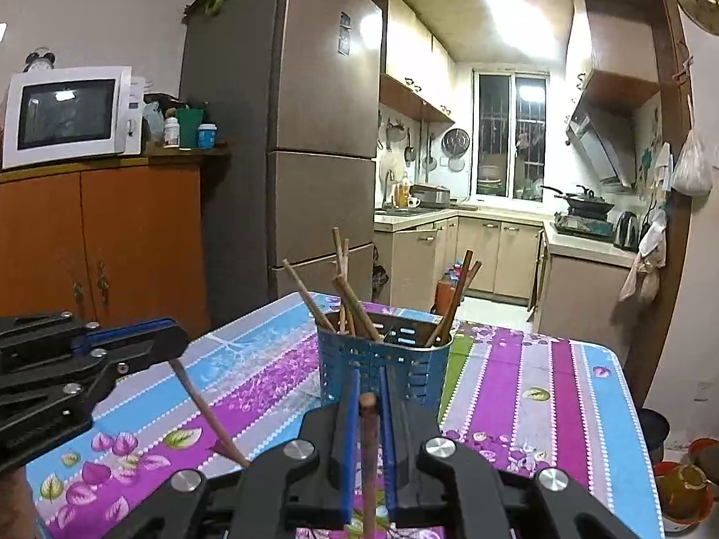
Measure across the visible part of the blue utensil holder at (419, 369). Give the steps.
Actual size ≈ 14.0 cm
Edges: (319, 357), (446, 365)
Apparent size = √((446 − 319)² + (365 − 357)²) = 127 px
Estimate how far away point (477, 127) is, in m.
3.305
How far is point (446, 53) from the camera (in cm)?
276.4
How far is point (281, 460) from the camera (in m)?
0.074
